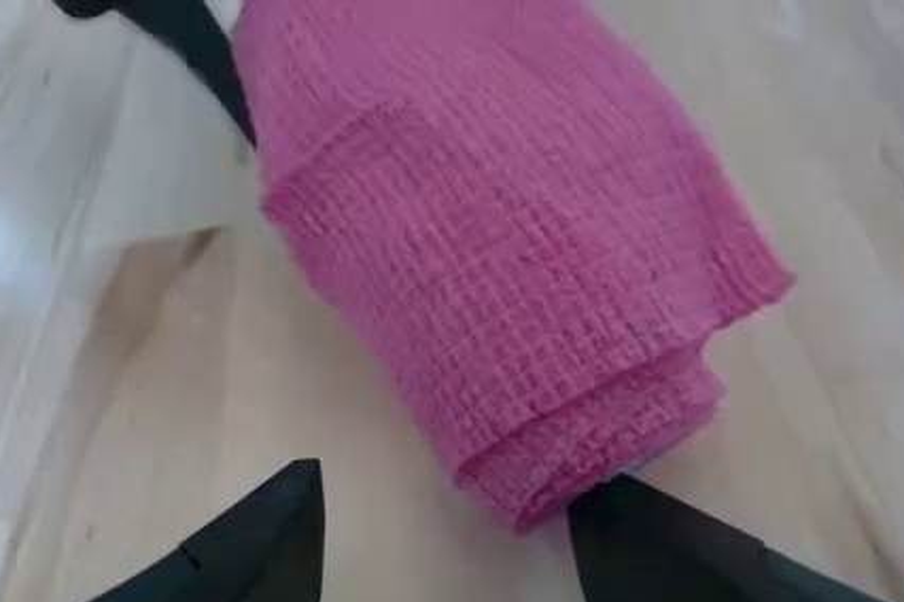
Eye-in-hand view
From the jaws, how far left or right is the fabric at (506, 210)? That's 0.006 m right.
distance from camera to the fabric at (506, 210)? Close to 0.093 m.
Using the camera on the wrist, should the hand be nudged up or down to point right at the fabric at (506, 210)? Up.
